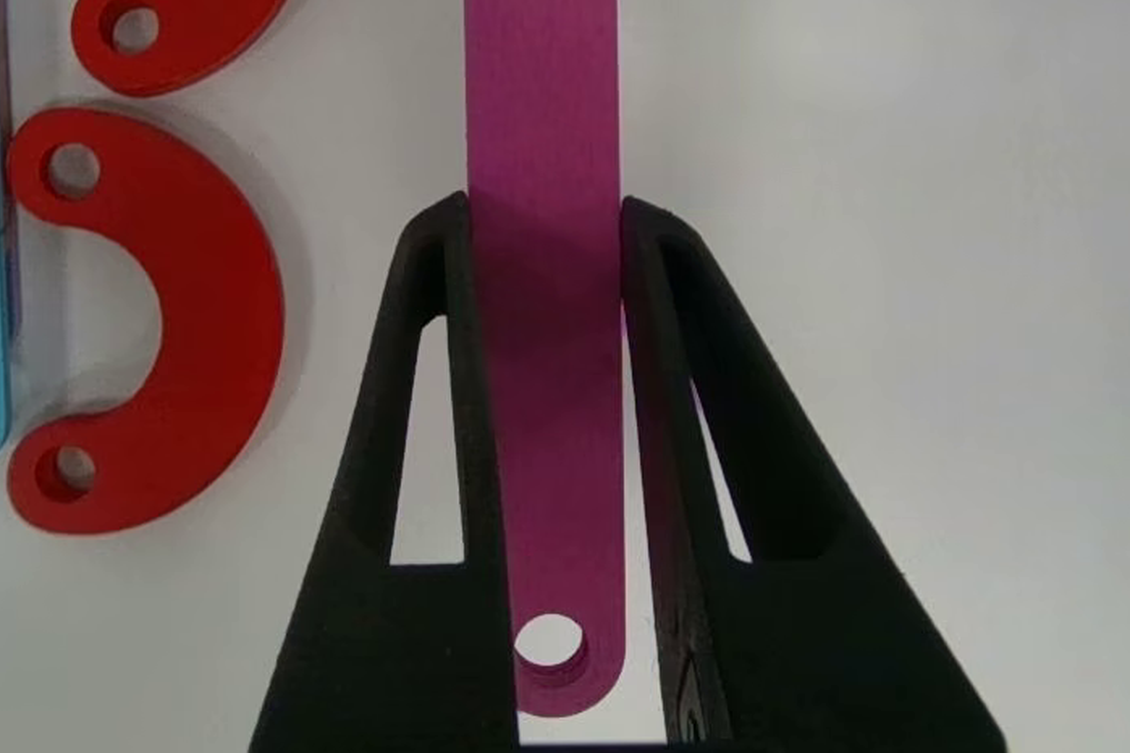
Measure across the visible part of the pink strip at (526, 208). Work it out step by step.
Actual size ≈ 1.7 cm
Edge pixels: (472, 210), (618, 206)
Size in the image = √((618 − 472)² + (210 − 206)²) = 146 px
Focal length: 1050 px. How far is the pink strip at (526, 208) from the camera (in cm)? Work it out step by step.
Distance from the camera = focal length × actual size ÷ size in the image = 1050 × 1.7 ÷ 146 = 12.2 cm
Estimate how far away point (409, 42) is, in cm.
18.2
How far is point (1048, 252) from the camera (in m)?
0.198
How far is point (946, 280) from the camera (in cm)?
19.6
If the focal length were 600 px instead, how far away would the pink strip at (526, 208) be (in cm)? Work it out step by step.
Distance from the camera = focal length × actual size ÷ size in the image = 600 × 1.7 ÷ 146 = 7.0 cm
